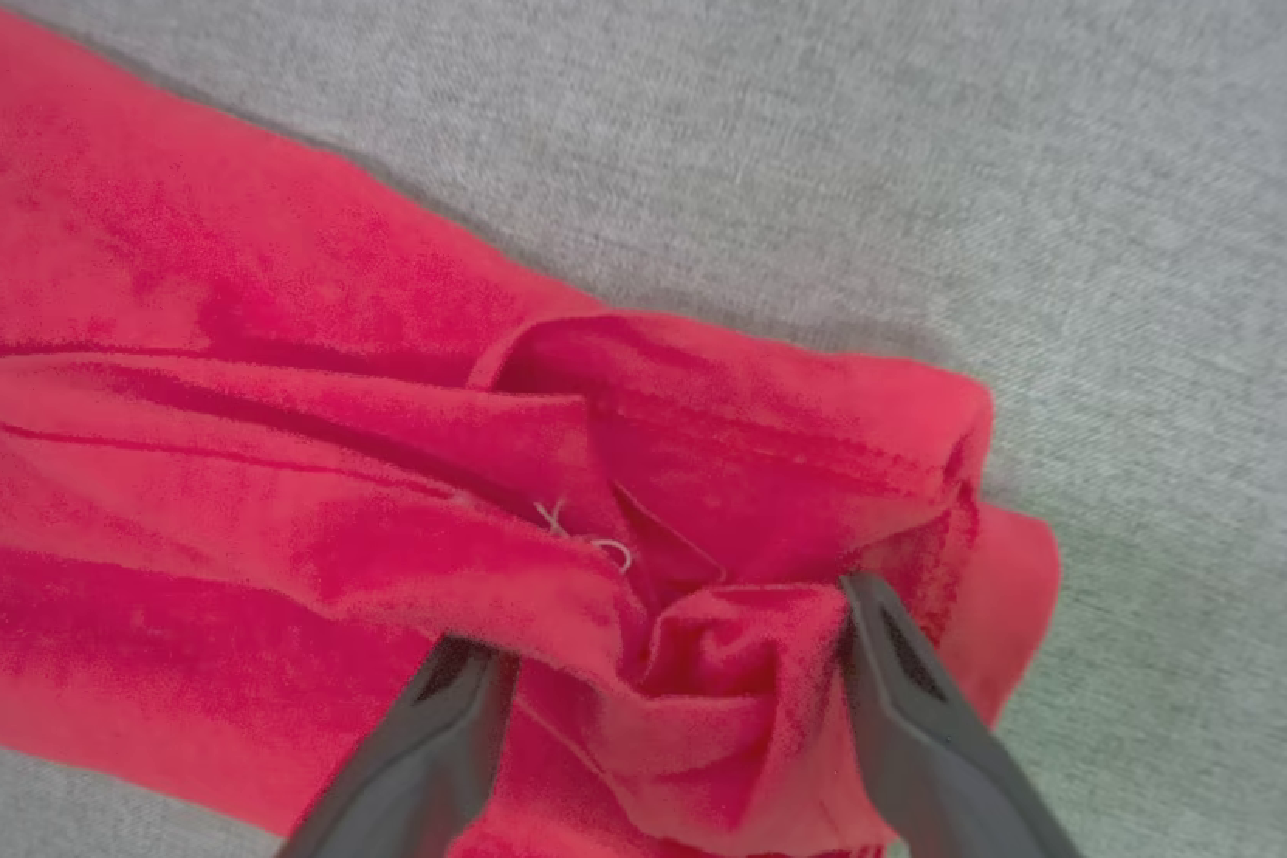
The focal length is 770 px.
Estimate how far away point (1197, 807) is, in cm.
12.2
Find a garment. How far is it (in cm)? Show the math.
Location: (147, 431)
Edge pixels: (160, 790), (390, 191)
Span in pixels = √((390 − 160)² + (790 − 191)²) = 642 px
True span ≈ 10.6 cm
Depth = focal length × true span / span in pixels = 770 × 10.6 / 642 = 12.7 cm
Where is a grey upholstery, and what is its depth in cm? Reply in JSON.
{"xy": [1194, 164], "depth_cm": 12.0}
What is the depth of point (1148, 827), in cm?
12.3
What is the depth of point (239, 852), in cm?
13.8
